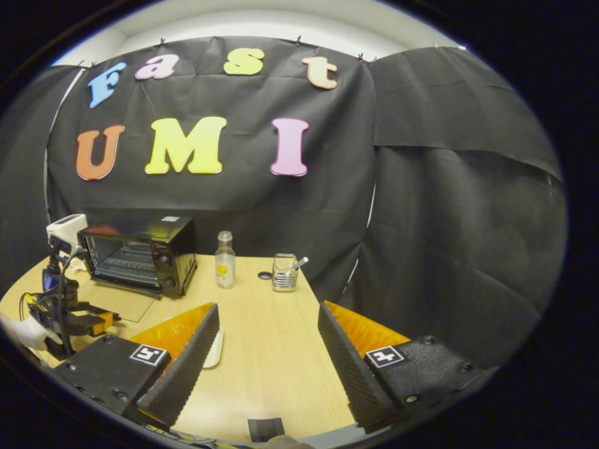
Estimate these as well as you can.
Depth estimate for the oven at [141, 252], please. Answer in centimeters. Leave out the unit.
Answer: 54.5
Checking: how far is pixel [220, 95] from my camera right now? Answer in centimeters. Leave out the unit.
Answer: 61.8
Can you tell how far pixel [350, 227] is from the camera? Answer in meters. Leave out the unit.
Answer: 0.919
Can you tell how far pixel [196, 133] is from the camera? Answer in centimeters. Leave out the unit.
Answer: 64.6
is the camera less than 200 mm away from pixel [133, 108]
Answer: No
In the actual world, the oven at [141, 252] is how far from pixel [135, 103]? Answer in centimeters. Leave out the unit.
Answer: 76.1
